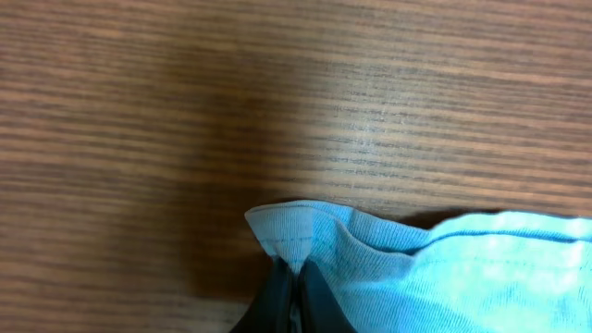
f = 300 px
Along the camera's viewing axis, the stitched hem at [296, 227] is 9.5 centimeters out.
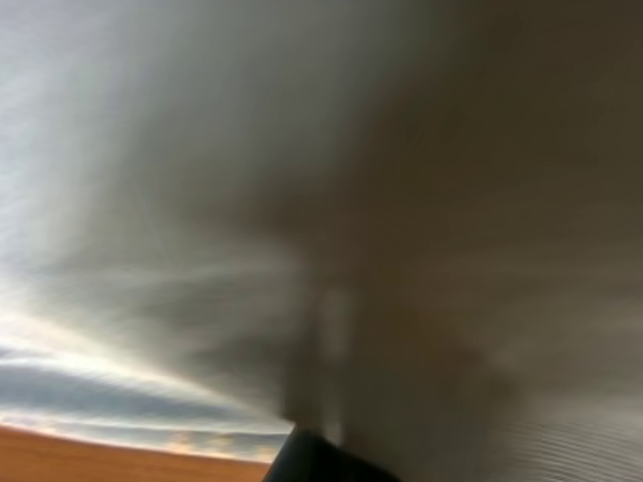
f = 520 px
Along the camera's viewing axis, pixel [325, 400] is 10.0 centimeters out.
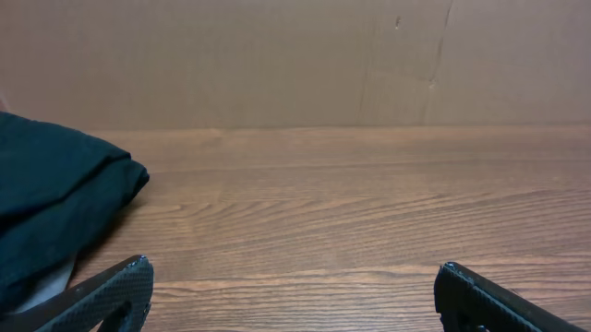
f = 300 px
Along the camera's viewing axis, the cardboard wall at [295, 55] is 55.8 centimeters out.
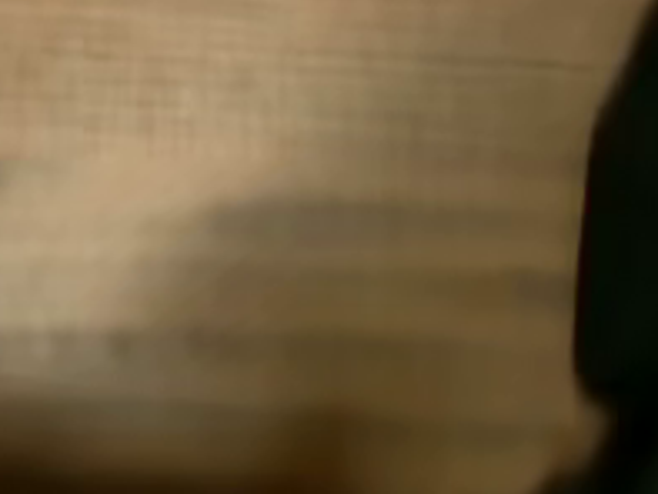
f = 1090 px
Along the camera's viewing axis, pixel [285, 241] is 16.6 centimeters out.
